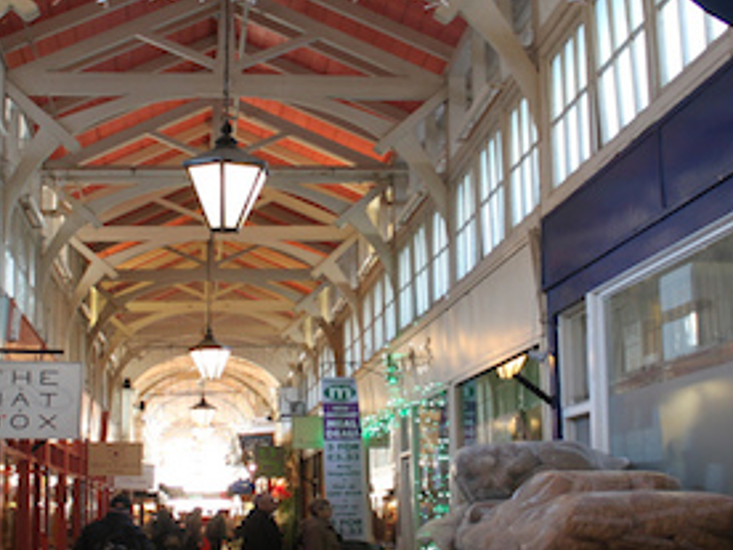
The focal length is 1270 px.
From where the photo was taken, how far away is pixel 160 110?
53.6 ft

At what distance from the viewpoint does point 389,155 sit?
52.9ft

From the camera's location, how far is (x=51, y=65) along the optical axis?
41.4 feet

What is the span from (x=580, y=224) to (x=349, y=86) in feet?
15.3

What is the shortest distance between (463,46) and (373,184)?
4.09 meters

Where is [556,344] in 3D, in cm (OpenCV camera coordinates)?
(142, 52, 951)

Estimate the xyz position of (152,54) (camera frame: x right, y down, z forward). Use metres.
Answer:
(-2.42, -2.49, 14.44)

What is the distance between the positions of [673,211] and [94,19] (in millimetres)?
7193

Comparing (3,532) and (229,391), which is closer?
(3,532)

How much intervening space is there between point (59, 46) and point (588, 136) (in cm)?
627

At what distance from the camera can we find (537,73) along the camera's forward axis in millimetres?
10166

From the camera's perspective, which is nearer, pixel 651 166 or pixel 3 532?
pixel 651 166

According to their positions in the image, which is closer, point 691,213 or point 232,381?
point 691,213

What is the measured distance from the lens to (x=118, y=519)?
441 inches

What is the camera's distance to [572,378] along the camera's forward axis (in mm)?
9298

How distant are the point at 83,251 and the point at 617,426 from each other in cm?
1225

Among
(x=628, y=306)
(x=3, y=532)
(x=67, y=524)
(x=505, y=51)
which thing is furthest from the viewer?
(x=67, y=524)

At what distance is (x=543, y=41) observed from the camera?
10.0 m

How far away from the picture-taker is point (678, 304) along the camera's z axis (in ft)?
24.1

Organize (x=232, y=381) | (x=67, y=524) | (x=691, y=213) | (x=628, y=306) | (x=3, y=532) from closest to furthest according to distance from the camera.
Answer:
(x=691, y=213) < (x=628, y=306) < (x=3, y=532) < (x=67, y=524) < (x=232, y=381)

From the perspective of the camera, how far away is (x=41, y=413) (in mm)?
8903

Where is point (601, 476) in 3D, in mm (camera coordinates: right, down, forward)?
(1169, 1005, 6308)

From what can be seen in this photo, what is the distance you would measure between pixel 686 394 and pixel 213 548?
21.1 m
